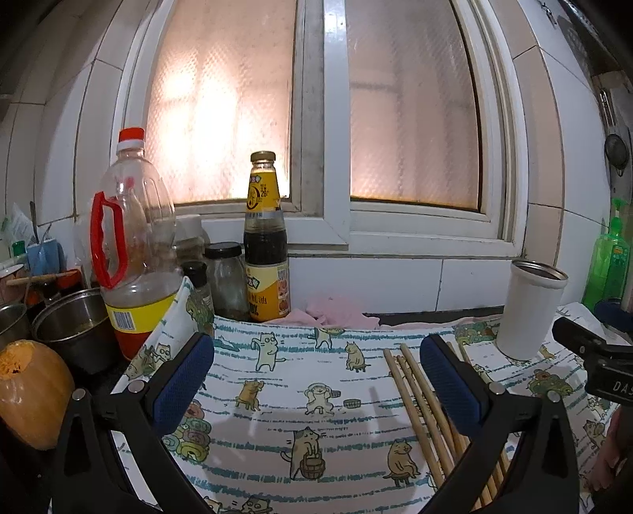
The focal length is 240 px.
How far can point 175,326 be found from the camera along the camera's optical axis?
0.643 ft

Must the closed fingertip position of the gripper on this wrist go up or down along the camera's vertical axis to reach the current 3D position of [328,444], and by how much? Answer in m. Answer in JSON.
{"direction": "down", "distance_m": 0.107}

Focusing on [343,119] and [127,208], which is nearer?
[127,208]

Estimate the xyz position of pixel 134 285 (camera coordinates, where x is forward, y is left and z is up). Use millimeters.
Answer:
(182, 169, -20)

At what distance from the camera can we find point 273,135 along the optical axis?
0.345m

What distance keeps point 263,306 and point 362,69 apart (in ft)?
1.488

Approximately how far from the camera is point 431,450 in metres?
0.132

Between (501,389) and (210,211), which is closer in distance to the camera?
(501,389)

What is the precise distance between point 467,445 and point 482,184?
1.520 feet

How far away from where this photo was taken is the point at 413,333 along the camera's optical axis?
292 mm

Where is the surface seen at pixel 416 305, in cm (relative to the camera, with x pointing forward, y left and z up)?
(36.7, -16.7, -6.8)

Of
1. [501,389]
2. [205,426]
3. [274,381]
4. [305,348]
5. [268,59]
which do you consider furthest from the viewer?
[268,59]

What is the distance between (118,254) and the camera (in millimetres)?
171

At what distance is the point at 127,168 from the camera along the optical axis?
17.3cm

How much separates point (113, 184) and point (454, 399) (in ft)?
0.951

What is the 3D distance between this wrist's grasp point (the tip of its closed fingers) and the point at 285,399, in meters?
0.118

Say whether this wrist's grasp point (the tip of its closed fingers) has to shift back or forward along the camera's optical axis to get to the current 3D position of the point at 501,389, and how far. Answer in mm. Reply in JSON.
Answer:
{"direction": "back", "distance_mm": 76}

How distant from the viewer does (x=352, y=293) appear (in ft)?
1.199

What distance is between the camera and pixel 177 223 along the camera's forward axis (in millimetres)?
272

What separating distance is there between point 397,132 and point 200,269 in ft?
1.304

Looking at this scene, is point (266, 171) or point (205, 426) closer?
point (205, 426)

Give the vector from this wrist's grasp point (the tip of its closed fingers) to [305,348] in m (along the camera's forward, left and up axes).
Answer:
(0.137, 0.010, -0.062)

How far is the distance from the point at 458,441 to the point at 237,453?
6.94 inches

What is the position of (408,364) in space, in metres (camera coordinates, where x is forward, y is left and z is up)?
(0.243, -0.106, -0.114)

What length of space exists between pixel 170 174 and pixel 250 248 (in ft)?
0.782

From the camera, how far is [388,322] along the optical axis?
34.4cm

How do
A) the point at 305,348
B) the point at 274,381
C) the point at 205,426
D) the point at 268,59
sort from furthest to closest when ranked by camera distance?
the point at 268,59 → the point at 305,348 → the point at 274,381 → the point at 205,426
